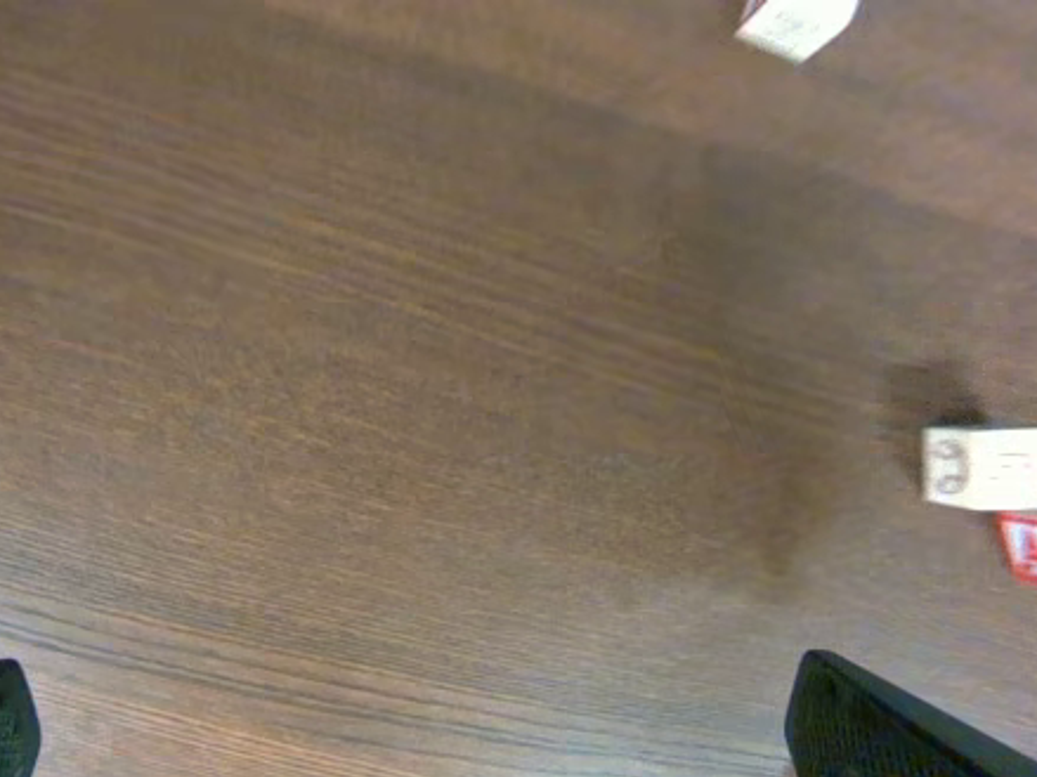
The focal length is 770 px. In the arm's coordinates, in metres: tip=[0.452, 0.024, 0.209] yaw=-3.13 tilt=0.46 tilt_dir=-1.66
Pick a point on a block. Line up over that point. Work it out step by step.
Block: at (990, 464)
Going straight down, the gripper lands at: (388, 511)
Error right in the picture ≈ 0.228 m
Error up in the picture ≈ 0.022 m
Picture right, in the arm's axes = (cos(yaw), sin(yaw)) = (cos(-3.13), sin(-3.13)) = (-1.000, -0.012)
Picture up, in the arm's axes = (-sin(yaw), cos(yaw)) = (0.012, -1.000)
Move = error right × picture right + error up × picture up = 0.228 × (-1.000, -0.012) + 0.022 × (0.012, -1.000) = (-0.228, -0.025) m
New position = tip + move = (0.452, 0.024) + (-0.228, -0.025) = (0.224, -0.001) m
Distance to move = √((-0.228)² + (-0.025)²) = 0.229 m
Lined up before the move (within 0.02 m)? 0.229 ≥ 0.02, so no
